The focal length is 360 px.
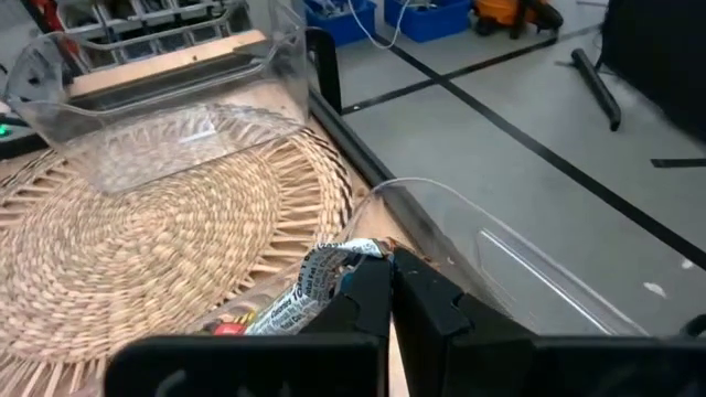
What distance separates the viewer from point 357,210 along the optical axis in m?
0.31

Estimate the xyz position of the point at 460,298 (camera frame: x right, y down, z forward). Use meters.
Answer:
(0.021, 0.020, 0.073)

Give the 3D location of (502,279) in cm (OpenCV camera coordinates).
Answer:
(9.8, 5.2, 23.8)

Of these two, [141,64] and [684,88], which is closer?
[141,64]

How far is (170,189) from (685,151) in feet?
6.57

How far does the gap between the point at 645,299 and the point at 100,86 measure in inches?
58.23

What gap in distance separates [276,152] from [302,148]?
0.03 m

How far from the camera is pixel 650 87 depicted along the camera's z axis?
5.719ft

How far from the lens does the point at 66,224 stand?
12.88 inches

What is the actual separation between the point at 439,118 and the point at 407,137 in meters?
0.23

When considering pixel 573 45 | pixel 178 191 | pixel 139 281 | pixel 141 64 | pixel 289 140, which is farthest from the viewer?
pixel 573 45

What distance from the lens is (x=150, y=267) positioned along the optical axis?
0.939ft

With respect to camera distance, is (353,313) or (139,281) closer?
(353,313)

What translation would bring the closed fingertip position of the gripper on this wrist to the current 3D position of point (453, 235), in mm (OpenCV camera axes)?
(62, 6, 157)

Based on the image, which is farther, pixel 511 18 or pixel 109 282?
pixel 511 18

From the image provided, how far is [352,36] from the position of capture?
8.483 feet

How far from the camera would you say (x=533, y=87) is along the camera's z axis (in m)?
1.97

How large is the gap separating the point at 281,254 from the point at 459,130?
1.62 metres

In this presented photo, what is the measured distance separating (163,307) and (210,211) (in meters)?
0.09

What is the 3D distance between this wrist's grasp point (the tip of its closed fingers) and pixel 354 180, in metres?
0.23

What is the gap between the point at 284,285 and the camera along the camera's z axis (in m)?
0.26

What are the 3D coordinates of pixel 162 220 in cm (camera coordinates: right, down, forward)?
(-17.4, 1.6, 32.1)

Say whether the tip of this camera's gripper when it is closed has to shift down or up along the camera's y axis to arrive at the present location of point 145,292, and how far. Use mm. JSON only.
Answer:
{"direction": "down", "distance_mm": 51}

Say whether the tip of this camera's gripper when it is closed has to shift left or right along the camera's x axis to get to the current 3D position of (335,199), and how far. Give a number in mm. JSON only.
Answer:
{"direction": "left", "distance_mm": 28}

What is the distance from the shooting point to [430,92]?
2022mm

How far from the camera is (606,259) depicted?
47.81 inches

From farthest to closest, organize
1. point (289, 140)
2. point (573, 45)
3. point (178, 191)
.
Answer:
point (573, 45), point (289, 140), point (178, 191)
